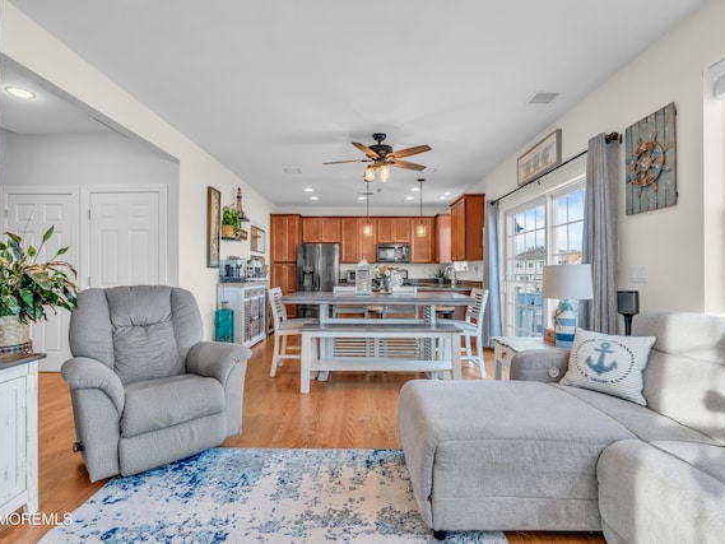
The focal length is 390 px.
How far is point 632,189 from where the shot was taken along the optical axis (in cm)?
274

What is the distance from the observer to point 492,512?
5.31ft

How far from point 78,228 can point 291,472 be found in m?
3.70

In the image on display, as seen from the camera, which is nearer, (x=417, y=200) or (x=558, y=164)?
(x=558, y=164)

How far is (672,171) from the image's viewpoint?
2396mm

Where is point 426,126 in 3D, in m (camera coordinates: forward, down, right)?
(3.91, -1.45, 0.63)

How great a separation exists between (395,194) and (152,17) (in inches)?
208

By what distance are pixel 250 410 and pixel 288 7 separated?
283 centimetres

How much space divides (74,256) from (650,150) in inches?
206

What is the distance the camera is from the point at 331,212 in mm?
8494

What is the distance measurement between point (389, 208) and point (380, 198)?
96 cm

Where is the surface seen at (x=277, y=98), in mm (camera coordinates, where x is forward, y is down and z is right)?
(3272, -1465, -725)

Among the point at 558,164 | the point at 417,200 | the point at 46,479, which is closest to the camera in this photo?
the point at 46,479

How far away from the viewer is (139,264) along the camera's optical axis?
4.13 m

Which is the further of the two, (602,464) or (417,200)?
(417,200)

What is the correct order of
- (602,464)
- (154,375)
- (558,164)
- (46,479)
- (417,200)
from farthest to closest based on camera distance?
(417,200) > (558,164) > (154,375) > (46,479) > (602,464)

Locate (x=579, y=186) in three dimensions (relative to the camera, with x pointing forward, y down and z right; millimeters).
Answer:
(3609, -780, 1976)

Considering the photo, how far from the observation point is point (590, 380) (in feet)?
7.11

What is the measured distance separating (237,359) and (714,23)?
129 inches

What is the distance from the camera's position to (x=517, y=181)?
4.66m

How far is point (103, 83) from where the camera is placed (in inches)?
114

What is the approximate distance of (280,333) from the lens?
4077 mm

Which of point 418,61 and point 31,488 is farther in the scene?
point 418,61
